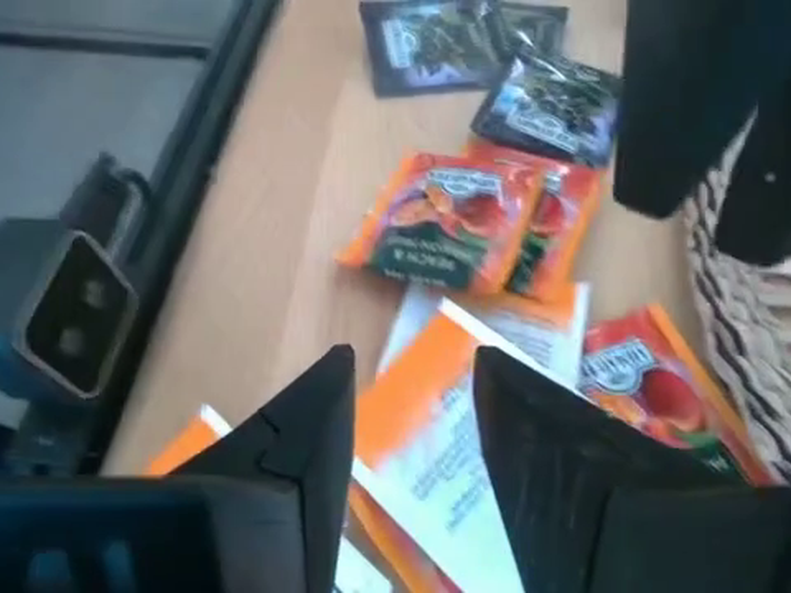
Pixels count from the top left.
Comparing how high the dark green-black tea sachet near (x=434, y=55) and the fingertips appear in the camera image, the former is higher.
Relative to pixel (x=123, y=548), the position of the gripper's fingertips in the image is higher.
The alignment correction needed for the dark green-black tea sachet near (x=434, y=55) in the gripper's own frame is 2.7 cm to the right and 7.6 cm up.
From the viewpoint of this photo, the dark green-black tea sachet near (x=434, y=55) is 27.5 cm away.
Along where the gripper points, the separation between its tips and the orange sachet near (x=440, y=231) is 11.0 cm.
